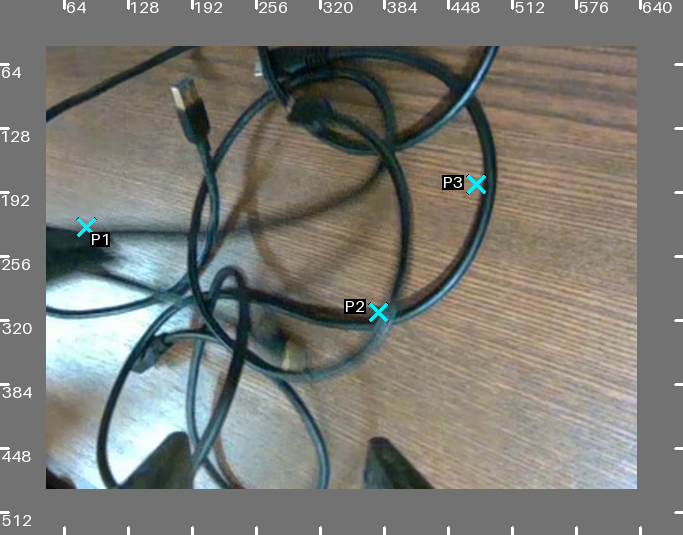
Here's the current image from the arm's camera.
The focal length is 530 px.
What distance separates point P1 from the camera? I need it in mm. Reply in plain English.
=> About 372 mm.
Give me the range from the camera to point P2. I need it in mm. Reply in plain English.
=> The camera is 280 mm from point P2.
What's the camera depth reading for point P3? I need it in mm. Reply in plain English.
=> About 256 mm.
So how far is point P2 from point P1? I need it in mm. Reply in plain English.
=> That's roughly 231 mm.
